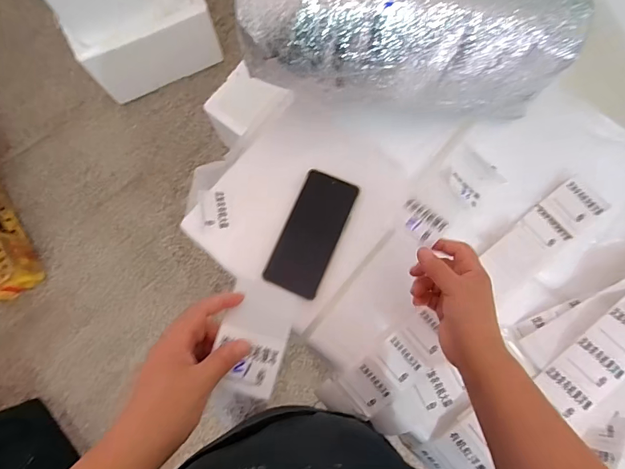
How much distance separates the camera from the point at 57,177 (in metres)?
1.30

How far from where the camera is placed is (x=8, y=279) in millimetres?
1135

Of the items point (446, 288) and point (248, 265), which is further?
point (248, 265)

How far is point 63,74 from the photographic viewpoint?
1.37 m

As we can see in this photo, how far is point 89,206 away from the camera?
1.28 meters

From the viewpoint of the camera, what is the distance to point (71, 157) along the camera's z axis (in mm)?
1313

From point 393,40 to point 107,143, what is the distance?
3.961 ft

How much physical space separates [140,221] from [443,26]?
1.14 m

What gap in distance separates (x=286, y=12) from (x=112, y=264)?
1095 mm

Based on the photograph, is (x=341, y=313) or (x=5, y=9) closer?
(x=341, y=313)

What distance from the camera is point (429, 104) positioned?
19.55 inches

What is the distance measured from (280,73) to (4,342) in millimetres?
1303

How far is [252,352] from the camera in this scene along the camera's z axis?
34.6 centimetres

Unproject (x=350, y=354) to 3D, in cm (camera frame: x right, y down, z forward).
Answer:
(4.8, 15.1, 48.8)

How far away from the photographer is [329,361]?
489mm

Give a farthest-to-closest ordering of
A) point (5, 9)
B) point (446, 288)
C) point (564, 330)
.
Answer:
point (5, 9)
point (564, 330)
point (446, 288)

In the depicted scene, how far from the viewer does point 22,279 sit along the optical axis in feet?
3.83

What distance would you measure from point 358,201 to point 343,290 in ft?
0.39

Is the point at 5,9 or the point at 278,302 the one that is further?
the point at 5,9

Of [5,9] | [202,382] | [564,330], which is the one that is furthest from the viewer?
[5,9]

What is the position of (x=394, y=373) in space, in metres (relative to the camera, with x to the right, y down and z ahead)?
(0.101, 0.171, 0.477)

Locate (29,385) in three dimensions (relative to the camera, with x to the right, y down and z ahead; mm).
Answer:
(-855, 457, 1171)

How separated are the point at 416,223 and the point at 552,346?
226 millimetres
